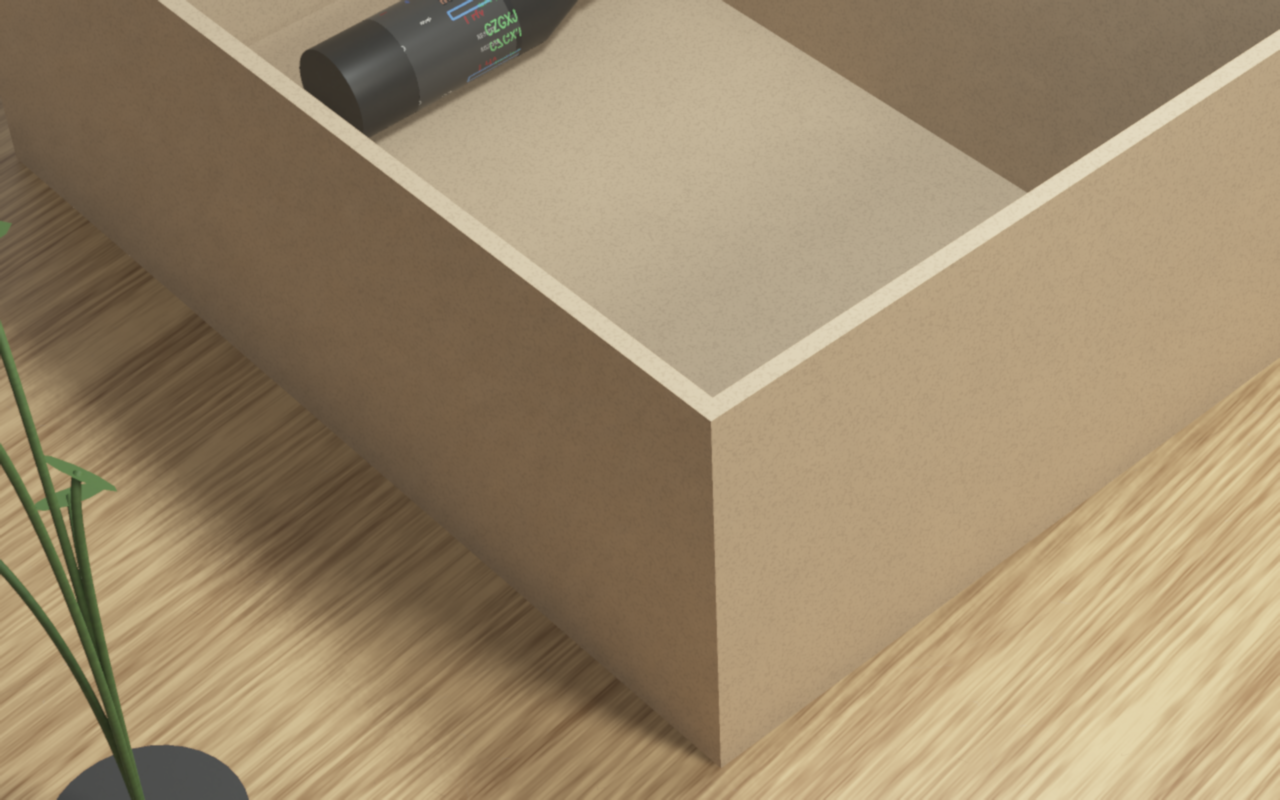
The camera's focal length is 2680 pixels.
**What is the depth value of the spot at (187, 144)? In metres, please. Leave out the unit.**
1.33

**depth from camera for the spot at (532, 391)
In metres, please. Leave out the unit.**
1.16

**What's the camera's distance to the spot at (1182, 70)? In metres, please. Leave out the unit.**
1.33

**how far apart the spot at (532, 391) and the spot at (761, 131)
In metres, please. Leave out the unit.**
0.41

